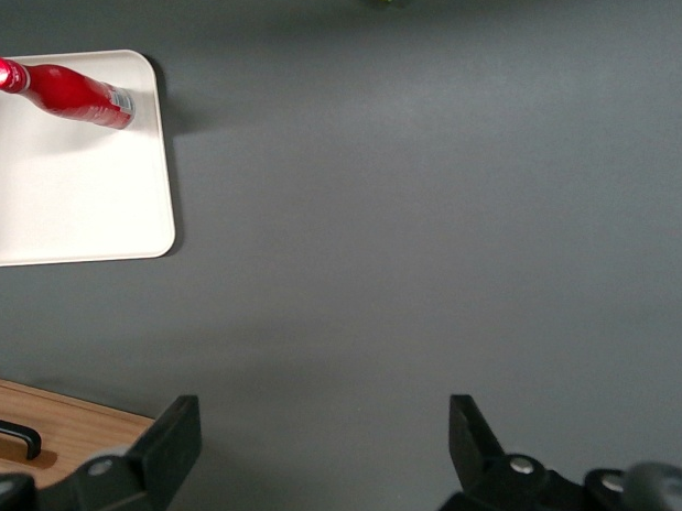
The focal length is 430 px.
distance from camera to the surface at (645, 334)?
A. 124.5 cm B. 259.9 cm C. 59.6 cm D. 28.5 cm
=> C
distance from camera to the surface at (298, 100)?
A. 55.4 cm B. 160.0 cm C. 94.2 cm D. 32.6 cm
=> A
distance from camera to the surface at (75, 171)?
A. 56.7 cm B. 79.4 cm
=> A
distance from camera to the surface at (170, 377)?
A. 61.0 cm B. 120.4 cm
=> A
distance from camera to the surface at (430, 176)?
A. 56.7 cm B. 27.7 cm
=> A
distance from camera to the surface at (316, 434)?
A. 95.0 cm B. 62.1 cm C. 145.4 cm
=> B
